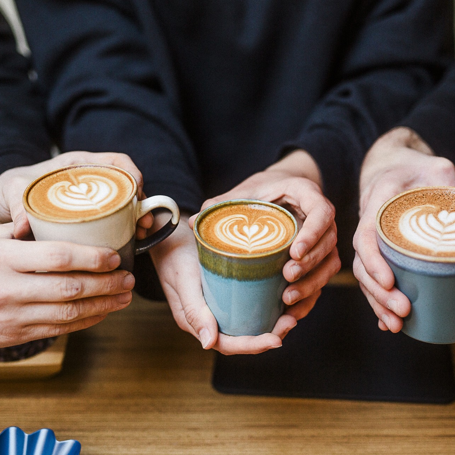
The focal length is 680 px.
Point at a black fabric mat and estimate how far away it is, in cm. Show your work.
Location: (343, 359)
Endpoints: (216, 359), (451, 361)
Span in the image = √((451 − 216)² + (361 − 359)²) = 235 px
True span ≈ 21.5 cm
Depth = focal length × true span / span in the image = 680 × 21.5 / 235 = 62.2 cm
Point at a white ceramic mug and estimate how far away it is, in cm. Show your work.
Location: (106, 223)
Endpoints: (29, 219), (177, 225)
Span in the image = √((177 − 29)² + (225 − 219)²) = 148 px
True span ≈ 10.4 cm
Depth = focal length × true span / span in the image = 680 × 10.4 / 148 = 47.8 cm
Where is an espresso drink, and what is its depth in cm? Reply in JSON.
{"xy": [443, 223], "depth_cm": 49.2}
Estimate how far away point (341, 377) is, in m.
0.61
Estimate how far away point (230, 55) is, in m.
0.79
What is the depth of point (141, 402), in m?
0.59
